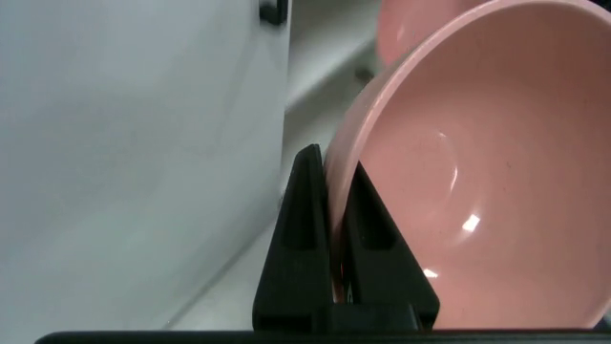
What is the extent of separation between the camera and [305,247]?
84 mm

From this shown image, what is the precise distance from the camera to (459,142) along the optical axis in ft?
0.53

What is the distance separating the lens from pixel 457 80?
0.453ft

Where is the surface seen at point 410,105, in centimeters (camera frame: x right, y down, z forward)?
(5.0, -3.3, 14.4)

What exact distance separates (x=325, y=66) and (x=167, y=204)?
30.8 cm

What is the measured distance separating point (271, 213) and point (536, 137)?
0.51 m

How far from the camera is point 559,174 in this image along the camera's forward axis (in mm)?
153

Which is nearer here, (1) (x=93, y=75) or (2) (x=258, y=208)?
(1) (x=93, y=75)

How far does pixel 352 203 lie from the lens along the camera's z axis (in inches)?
3.66

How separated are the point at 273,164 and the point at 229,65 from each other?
22.6 centimetres

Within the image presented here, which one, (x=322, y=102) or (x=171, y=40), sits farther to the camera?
(x=322, y=102)

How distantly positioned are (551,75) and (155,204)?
0.981ft

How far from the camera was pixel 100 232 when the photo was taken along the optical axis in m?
0.25

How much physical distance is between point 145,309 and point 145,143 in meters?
0.27

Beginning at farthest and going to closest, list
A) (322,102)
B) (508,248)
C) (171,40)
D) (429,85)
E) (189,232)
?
(322,102), (189,232), (171,40), (508,248), (429,85)

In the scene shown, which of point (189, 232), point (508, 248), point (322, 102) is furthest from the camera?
point (322, 102)

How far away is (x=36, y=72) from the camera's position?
15.0cm

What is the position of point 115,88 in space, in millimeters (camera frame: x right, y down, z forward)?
(-115, -54, 189)

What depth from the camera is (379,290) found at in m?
0.07

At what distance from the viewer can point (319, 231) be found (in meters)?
0.08

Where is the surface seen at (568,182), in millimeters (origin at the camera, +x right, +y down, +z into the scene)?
(130, 3, 151)

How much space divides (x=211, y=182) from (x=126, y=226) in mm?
101

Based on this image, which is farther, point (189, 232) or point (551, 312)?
point (189, 232)
